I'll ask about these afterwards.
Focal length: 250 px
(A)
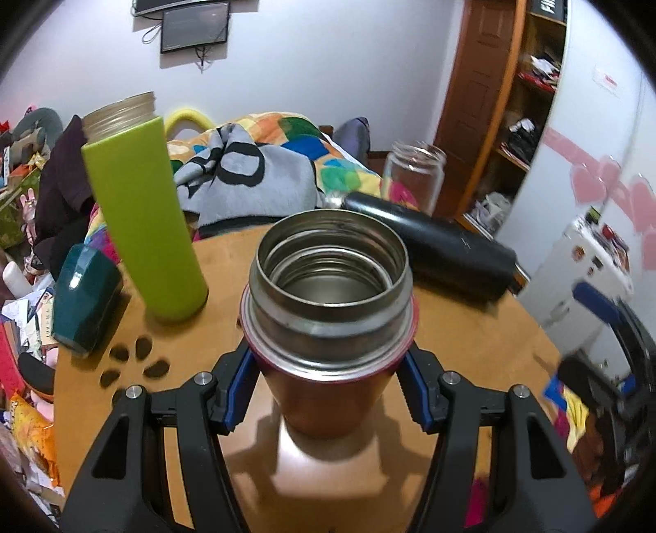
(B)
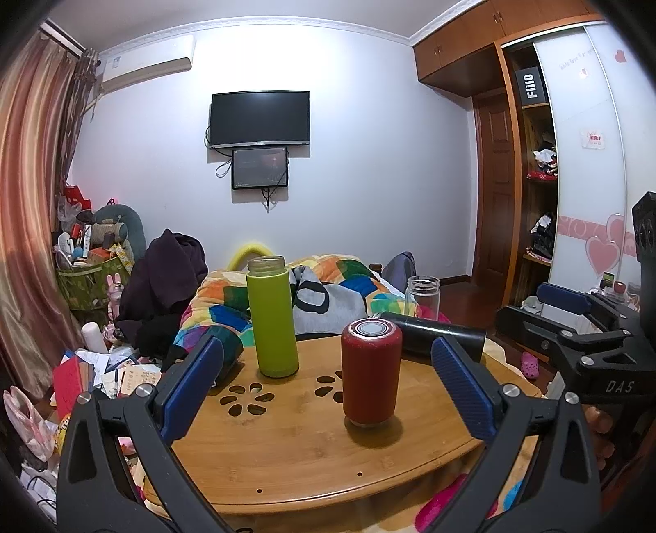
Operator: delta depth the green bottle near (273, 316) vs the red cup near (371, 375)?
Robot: about 12.1 centimetres
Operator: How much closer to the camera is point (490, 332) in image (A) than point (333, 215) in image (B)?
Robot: 175.0 centimetres
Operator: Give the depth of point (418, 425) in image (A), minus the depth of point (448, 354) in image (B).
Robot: 5.2 centimetres
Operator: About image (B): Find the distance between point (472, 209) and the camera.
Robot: about 233.8 centimetres
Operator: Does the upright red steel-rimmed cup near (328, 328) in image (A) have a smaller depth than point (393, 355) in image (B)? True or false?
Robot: true
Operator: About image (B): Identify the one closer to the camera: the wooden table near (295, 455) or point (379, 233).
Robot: the wooden table near (295, 455)
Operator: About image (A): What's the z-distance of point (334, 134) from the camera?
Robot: about 171.6 centimetres
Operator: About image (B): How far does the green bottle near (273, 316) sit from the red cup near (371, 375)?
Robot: about 17.1 centimetres
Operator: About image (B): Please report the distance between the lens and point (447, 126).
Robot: about 204.1 centimetres
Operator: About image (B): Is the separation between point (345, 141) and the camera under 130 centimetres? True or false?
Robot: false
